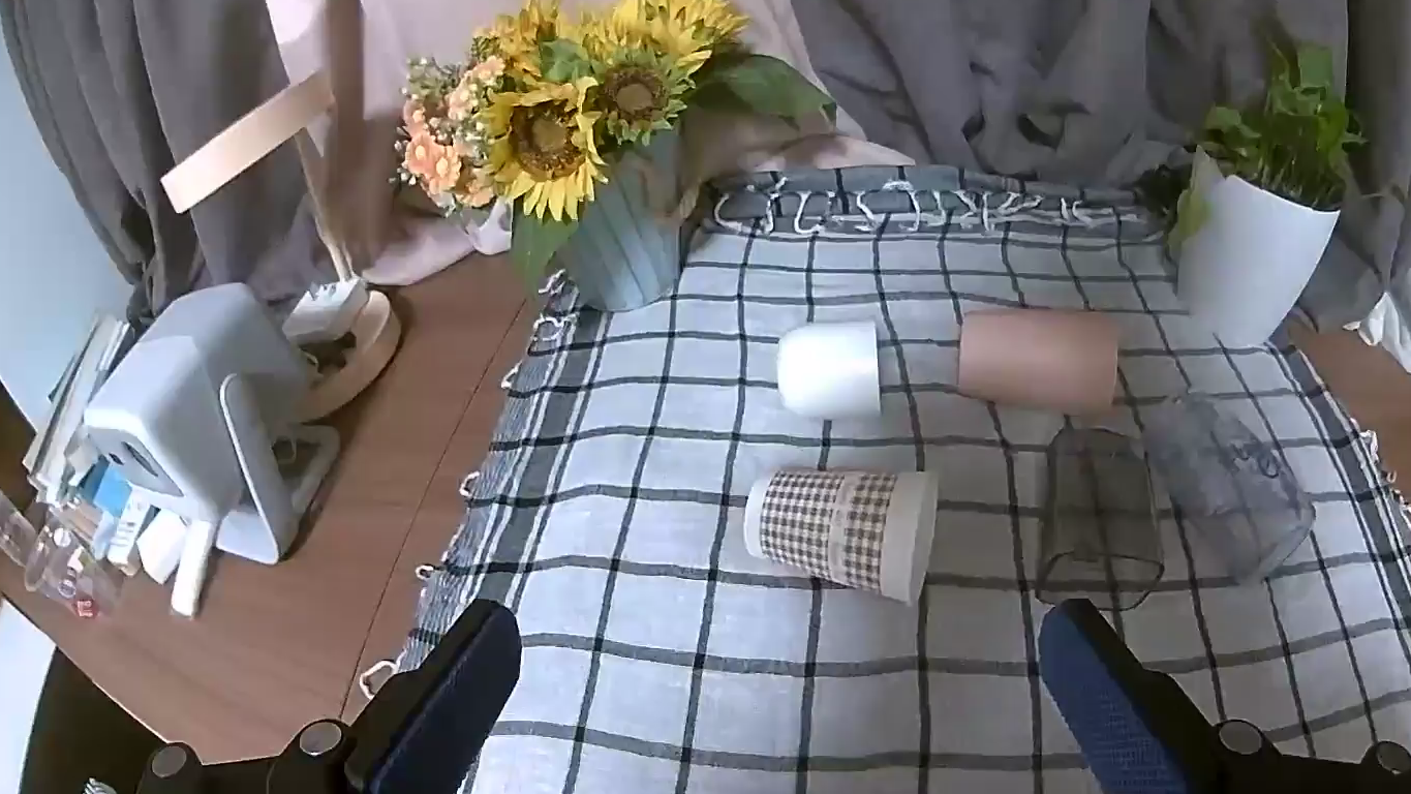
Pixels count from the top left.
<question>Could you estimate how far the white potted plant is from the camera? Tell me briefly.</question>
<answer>Approximately 392 mm.</answer>
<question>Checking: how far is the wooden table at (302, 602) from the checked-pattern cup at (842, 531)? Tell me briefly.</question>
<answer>Best guess: 400 mm.</answer>
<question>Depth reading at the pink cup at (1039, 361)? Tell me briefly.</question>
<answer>About 389 mm from the camera.</answer>
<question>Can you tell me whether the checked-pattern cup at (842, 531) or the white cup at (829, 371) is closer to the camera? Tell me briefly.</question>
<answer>That would be the checked-pattern cup.</answer>
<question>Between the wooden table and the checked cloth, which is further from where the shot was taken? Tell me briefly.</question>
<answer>That's the wooden table.</answer>
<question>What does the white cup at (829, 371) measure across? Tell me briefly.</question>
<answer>Close to 66 mm.</answer>
